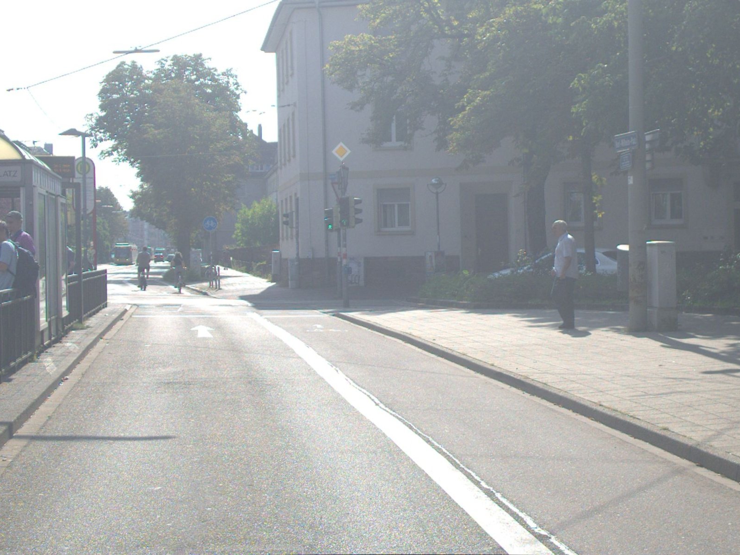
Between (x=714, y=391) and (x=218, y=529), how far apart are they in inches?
293

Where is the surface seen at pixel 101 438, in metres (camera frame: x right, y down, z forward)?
(-2.14, 1.27, 12.69)

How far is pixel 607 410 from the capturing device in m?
14.1

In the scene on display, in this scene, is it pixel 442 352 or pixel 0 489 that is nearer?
pixel 0 489

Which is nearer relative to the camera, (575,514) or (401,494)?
(575,514)

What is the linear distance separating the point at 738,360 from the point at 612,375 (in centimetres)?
176

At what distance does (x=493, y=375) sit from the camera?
752 inches

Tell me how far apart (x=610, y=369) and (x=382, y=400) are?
3.25m

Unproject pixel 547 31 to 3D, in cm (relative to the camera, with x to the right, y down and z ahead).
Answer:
(405, -558, 3610)

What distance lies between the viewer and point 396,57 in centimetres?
5081

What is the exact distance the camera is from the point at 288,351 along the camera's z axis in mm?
23037

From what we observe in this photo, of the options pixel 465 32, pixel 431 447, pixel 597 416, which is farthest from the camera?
pixel 465 32

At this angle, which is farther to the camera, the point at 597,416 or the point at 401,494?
the point at 597,416

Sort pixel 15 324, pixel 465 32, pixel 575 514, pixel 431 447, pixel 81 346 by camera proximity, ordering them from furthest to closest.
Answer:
pixel 465 32 → pixel 81 346 → pixel 15 324 → pixel 431 447 → pixel 575 514

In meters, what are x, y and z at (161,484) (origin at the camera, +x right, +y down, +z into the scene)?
(-1.36, 1.34, 10.38)

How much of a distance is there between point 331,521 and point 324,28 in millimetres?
49019

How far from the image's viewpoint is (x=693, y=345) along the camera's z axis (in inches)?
819

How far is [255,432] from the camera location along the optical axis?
42.9 ft

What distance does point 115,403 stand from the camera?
15.5m

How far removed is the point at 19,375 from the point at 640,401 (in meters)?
7.00

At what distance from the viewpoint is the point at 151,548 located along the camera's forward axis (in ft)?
26.7

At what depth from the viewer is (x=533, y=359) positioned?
19.9 m

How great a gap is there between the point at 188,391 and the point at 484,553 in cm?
917
